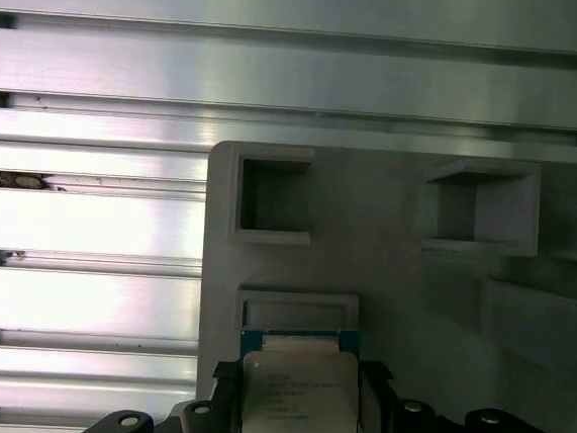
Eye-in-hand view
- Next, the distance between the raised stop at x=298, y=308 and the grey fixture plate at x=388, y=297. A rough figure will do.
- About 5 centimetres, straight-line.
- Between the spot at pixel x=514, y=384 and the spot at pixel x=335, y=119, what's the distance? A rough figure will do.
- Just about 16 centimetres.
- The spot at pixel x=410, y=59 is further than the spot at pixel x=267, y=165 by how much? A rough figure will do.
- The spot at pixel x=410, y=59 is farther by 3 centimetres.
